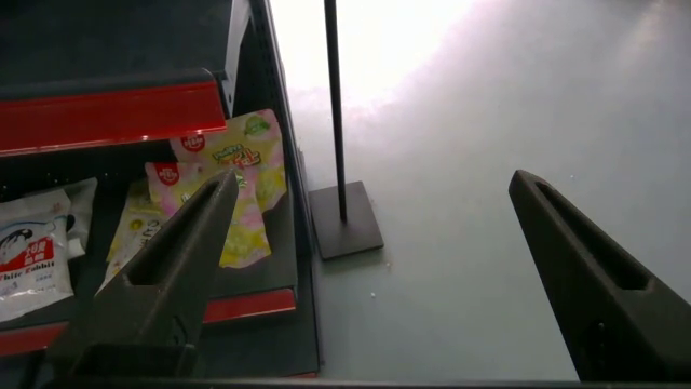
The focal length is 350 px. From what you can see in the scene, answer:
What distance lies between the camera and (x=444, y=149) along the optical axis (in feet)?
4.407

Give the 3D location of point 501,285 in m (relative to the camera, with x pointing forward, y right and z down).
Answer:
(1.061, 0.473, 0.273)

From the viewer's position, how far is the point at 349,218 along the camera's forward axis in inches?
46.15

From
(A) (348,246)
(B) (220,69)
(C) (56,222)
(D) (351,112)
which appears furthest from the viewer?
(D) (351,112)

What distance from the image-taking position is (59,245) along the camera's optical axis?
606 mm

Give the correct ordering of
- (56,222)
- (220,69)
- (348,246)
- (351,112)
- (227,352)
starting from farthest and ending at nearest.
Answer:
(351,112)
(348,246)
(227,352)
(56,222)
(220,69)

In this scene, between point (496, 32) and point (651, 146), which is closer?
point (651, 146)

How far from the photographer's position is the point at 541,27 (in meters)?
1.745

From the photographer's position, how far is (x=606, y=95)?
1.486 m

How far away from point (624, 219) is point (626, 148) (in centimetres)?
33.5

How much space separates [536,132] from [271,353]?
1240mm

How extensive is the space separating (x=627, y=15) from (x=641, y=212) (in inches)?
48.02

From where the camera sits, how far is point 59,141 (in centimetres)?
26.6

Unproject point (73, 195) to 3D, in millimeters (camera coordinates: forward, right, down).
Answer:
(683, -525, 0)

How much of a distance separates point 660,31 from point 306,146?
5.984 feet

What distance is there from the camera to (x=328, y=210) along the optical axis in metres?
1.191

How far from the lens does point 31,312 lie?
57.4cm

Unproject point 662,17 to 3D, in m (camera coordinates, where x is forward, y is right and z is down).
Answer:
(1.774, 1.602, -0.894)

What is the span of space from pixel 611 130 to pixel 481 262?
830 millimetres

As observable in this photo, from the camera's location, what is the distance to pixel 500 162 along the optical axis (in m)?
1.305

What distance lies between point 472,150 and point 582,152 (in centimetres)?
41.3

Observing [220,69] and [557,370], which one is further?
[557,370]

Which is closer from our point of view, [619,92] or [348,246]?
[348,246]
